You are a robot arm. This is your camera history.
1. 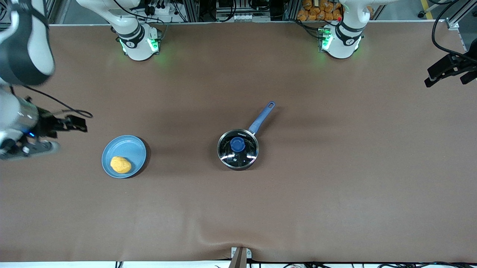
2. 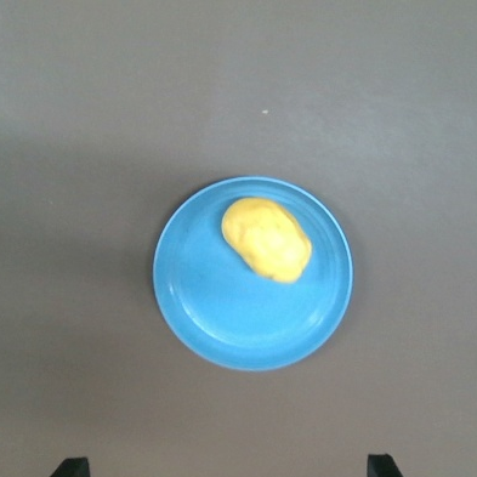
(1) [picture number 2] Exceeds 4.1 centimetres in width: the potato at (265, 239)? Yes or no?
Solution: yes
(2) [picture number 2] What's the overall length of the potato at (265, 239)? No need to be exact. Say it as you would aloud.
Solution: nine centimetres
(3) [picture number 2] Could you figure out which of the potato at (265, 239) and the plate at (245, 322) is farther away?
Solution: the plate
